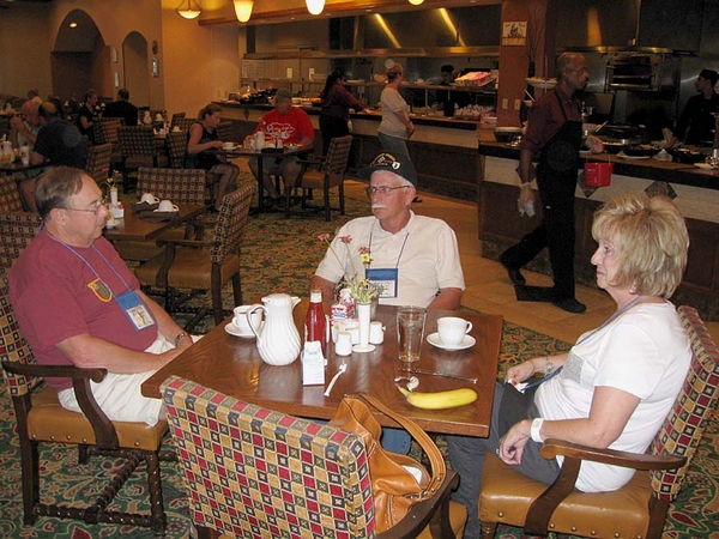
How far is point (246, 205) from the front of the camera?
176 inches

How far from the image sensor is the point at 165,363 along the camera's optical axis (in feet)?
8.36

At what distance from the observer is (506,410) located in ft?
7.86

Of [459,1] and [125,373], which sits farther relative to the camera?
[459,1]

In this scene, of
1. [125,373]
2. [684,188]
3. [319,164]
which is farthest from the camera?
[319,164]

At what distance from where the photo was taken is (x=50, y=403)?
103 inches

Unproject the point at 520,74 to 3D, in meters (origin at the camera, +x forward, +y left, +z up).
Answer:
(8.75, -1.97, 2.38)

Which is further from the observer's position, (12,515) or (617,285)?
(12,515)

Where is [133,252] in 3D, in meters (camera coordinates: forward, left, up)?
(5.02, 1.58, 0.12)

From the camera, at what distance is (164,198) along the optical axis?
524cm

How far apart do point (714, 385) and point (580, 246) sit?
13.7 feet

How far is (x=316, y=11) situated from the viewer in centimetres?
1061

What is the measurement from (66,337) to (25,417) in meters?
0.43

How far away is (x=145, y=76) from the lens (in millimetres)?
16375

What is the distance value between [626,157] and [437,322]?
3789 millimetres

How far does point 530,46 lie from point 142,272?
5.90 m

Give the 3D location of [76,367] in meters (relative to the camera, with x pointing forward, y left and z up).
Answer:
(2.41, 0.95, -0.33)

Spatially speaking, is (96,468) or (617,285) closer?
(617,285)

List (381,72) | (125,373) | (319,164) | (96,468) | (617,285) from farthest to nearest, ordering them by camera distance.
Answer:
(381,72) > (319,164) > (96,468) > (125,373) > (617,285)

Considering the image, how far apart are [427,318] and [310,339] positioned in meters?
0.59

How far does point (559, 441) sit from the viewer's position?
6.29 ft

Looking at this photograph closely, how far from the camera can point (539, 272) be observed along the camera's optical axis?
6.33m

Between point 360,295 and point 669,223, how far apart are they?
3.22ft
